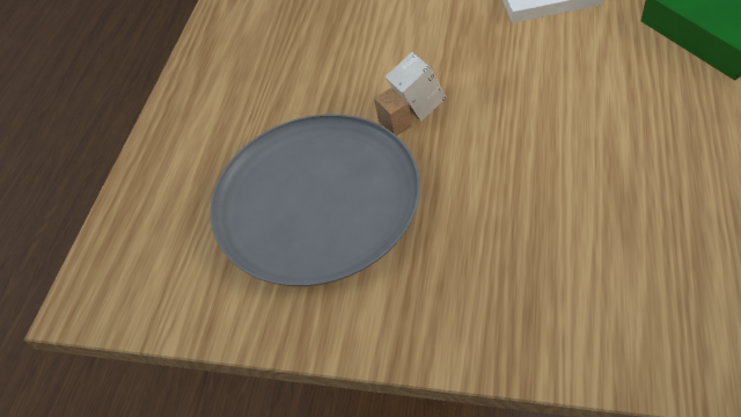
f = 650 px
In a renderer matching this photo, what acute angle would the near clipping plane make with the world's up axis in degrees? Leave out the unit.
53
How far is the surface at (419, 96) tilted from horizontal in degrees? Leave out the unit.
90
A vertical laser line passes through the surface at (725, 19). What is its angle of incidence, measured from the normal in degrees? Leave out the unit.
0
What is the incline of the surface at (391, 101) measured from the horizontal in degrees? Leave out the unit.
0
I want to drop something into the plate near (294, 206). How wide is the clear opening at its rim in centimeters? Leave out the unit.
27
